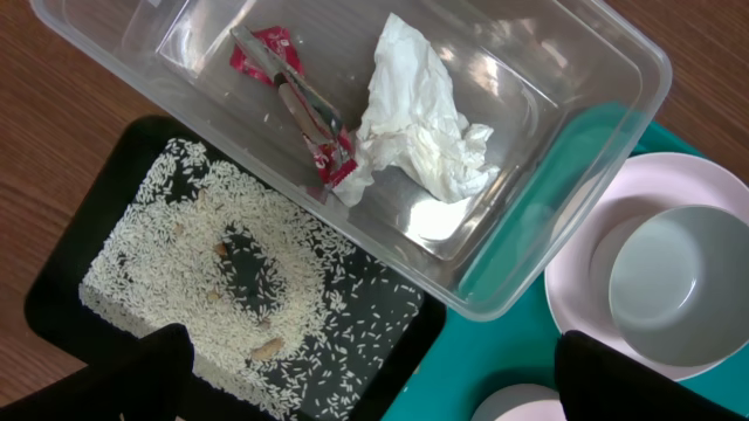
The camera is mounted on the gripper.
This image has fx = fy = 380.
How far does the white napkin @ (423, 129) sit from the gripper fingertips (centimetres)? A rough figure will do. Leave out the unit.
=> 19
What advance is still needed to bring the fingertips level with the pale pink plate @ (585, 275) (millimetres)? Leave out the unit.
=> 185
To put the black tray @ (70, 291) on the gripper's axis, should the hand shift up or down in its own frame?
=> down
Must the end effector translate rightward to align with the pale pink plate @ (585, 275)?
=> Yes.
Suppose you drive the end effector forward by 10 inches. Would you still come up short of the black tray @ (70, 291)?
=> No.
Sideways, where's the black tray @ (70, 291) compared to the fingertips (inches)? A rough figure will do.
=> 10 to the left
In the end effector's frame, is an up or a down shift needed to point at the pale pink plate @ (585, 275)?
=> down
